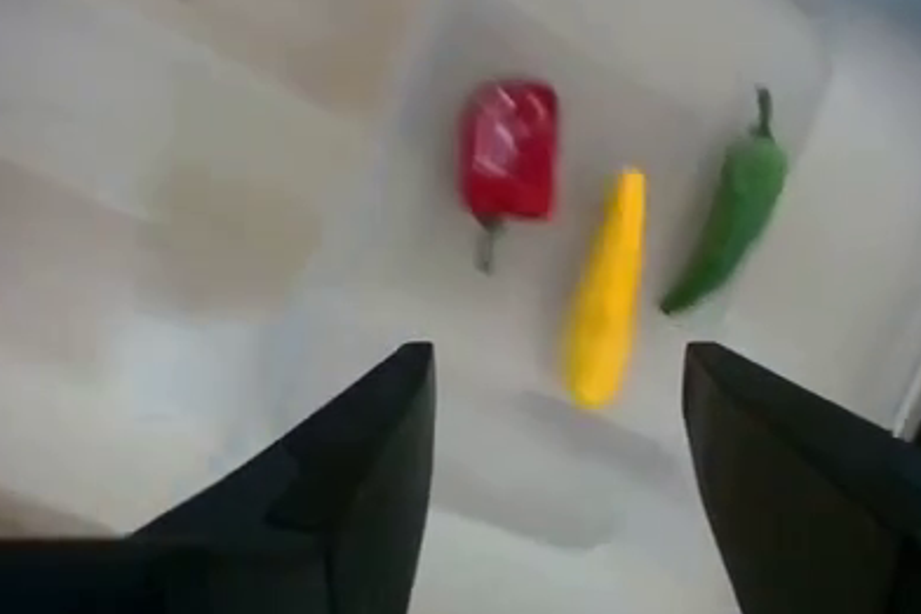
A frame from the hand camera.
Q: If the picture were rotated 90 degrees to the left, would the red pepper at (511, 151) sit below or above the green chili at (734, 222)?
A: below
Q: From the camera's viewpoint, should the red pepper at (511, 151) be moved right or left to close the sideways gap to the green chili at (734, 222)?
A: right
Q: Would a gripper starting at the left edge of the image have less or more risk of hitting the yellow pepper at (607, 283) than one at the right edge?
A: less
